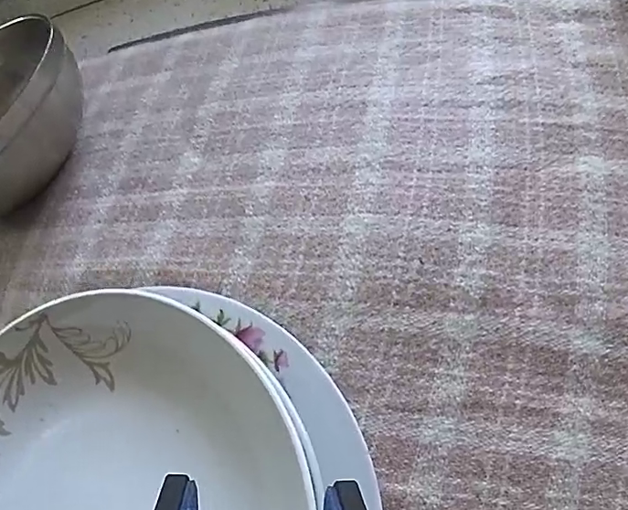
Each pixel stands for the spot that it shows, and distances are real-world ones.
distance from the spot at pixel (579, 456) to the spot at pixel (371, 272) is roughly 10.5 cm
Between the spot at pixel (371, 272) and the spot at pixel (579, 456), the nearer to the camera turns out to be the spot at pixel (579, 456).
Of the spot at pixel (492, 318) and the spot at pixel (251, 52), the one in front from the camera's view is the spot at pixel (492, 318).
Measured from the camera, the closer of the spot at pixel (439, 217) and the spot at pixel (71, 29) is the spot at pixel (439, 217).
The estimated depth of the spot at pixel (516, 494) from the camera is 17.1 cm.
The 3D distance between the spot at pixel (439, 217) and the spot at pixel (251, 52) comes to 16.7 cm.
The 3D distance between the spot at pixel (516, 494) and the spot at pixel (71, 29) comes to 54.1 cm.
